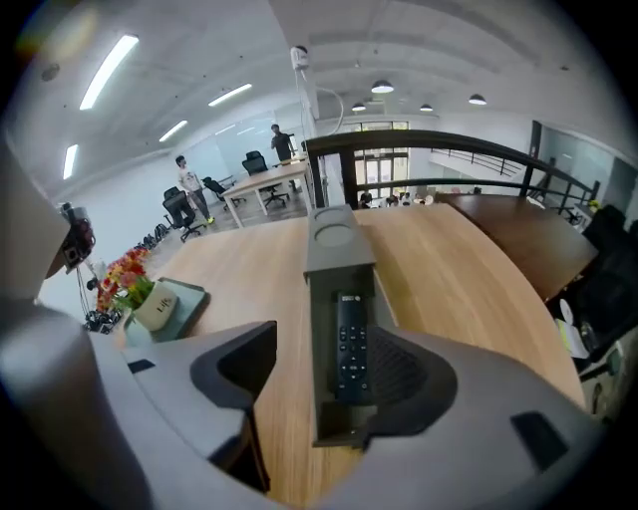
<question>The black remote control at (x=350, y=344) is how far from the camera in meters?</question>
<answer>Estimated at 0.165 meters.</answer>
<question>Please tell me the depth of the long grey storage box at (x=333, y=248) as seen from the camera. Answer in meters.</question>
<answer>It's 0.269 meters away.</answer>
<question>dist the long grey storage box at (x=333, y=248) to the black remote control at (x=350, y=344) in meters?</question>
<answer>Roughly 0.159 meters.</answer>
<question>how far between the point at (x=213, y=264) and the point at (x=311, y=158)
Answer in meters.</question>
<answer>Just about 0.533 meters.</answer>
